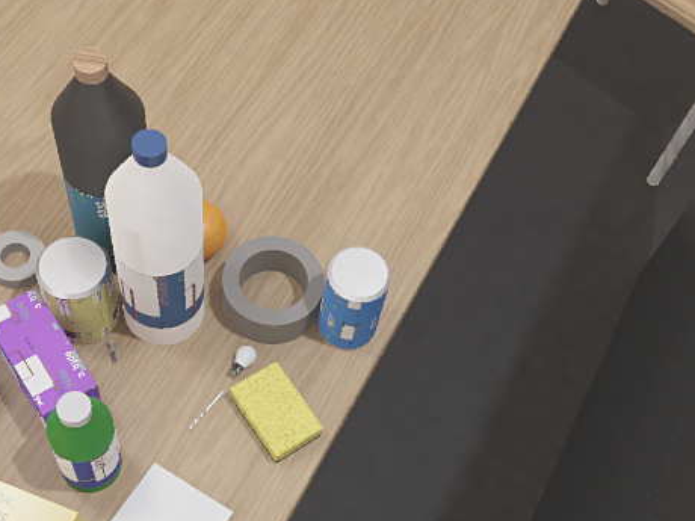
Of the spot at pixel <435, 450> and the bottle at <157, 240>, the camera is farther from the spot at pixel <435, 450>.
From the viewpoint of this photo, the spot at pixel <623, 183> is 8 feet away.
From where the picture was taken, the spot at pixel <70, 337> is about 4 feet away.
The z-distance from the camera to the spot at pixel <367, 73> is 5 feet.
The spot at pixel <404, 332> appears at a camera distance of 7 feet.
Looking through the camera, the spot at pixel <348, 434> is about 7 feet away.
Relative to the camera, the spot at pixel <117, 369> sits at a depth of 4 feet.
